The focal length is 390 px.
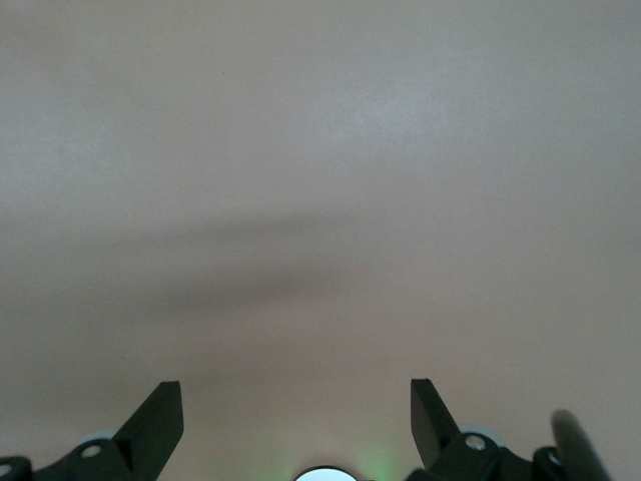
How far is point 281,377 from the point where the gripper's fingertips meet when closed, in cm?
54.4

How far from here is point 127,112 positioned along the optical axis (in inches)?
23.10

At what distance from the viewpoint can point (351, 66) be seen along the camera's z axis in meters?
0.566

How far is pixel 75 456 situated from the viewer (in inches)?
4.00

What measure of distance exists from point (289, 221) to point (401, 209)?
0.176 metres

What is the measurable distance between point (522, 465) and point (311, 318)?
1.834 ft

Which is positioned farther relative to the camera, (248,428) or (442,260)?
(248,428)

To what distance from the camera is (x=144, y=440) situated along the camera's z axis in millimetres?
119

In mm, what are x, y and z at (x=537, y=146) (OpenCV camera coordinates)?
(326, -145, 584)

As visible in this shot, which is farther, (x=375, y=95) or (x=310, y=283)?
(x=310, y=283)

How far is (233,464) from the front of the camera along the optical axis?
714 millimetres

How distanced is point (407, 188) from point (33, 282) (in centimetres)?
63.7

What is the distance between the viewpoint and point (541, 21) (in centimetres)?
54.8

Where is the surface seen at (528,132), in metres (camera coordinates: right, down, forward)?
(0.310, -0.165, 0.580)

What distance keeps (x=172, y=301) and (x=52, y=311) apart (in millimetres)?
211

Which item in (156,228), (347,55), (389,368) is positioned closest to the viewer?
(347,55)

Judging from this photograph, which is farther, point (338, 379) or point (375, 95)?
point (338, 379)

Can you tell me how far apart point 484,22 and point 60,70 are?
2.060 ft

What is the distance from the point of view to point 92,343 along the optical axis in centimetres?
66.7

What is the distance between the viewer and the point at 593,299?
0.633 metres

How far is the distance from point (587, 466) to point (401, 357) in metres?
0.588

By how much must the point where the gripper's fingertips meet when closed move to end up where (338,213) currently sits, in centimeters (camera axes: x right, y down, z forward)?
(3.4, -10.4, 44.9)

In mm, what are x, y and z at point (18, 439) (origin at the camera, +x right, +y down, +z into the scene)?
(-561, 363, 709)

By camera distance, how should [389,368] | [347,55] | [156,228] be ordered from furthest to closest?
[389,368], [156,228], [347,55]

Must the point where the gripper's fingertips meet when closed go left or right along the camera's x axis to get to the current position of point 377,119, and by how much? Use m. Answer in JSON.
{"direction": "right", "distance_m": 0.092}

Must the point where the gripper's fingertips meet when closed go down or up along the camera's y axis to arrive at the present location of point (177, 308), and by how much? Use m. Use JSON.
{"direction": "down", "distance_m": 0.052}

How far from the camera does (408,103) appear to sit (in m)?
0.575
